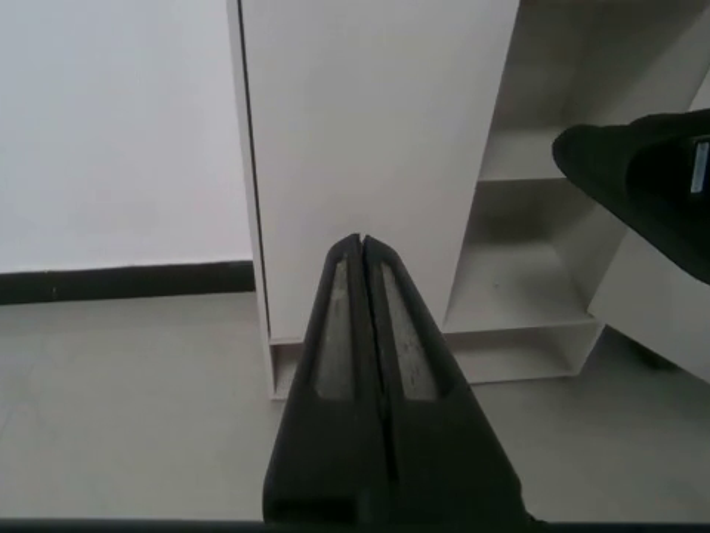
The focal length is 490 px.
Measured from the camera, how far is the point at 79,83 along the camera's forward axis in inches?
28.90

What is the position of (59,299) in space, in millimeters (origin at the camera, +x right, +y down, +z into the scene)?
(-613, 69, 940)

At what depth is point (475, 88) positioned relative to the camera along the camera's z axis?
544mm

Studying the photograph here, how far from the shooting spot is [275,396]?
820mm

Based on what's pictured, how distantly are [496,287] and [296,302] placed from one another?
374 millimetres

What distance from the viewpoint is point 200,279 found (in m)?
0.97

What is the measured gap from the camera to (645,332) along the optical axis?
763 mm

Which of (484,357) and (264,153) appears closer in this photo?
(264,153)

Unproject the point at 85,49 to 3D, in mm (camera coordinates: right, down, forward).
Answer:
(-420, -337, 709)

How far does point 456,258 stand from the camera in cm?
69.2

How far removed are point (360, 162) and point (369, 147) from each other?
21 millimetres

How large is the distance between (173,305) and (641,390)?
36.51 inches

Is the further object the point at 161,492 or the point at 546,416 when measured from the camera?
the point at 546,416

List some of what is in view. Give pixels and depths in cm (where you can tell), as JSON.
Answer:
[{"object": "cabinet", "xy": [369, 148], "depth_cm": 56.3}, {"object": "black slippers", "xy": [694, 185]}]

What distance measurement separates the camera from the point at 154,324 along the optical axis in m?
0.92

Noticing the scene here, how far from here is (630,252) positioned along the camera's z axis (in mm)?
738

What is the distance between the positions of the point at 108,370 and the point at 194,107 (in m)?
0.50

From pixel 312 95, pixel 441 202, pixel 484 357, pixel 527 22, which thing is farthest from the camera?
pixel 484 357
